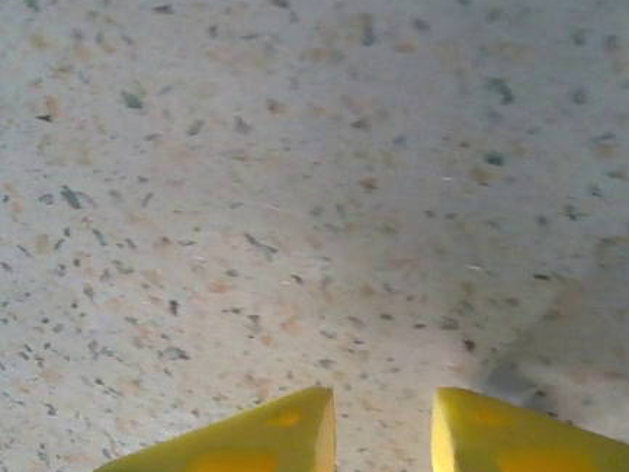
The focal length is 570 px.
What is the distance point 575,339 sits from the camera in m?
0.094

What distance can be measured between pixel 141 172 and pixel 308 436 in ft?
0.197

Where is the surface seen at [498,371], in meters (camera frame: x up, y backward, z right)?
(-0.025, -0.102, 0.034)

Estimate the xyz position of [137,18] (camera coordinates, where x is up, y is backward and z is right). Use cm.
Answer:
(3.7, -9.6, -2.9)

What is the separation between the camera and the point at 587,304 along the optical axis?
0.091 m

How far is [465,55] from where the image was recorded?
0.081 m

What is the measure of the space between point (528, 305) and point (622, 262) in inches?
0.67

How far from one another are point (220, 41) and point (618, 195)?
68 mm

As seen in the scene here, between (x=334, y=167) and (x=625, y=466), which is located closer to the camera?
(x=625, y=466)

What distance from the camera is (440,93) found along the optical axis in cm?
8.5

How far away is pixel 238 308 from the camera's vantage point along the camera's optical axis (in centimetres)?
11.5

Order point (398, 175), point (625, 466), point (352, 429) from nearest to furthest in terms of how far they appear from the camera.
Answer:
point (625, 466) → point (398, 175) → point (352, 429)

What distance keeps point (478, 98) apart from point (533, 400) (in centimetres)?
5.7

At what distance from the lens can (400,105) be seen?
0.088 meters

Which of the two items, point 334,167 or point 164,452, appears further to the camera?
point 334,167

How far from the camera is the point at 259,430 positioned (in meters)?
0.077

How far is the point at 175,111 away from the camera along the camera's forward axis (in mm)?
101

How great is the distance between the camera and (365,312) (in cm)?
10.6

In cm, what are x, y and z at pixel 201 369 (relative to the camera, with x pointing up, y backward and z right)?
(-2.8, -12.6, -2.4)

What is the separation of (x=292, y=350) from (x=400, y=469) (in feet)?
0.113

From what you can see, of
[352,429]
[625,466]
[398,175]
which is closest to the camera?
[625,466]

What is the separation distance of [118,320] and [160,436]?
3.2cm

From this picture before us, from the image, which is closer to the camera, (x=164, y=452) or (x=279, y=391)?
(x=164, y=452)
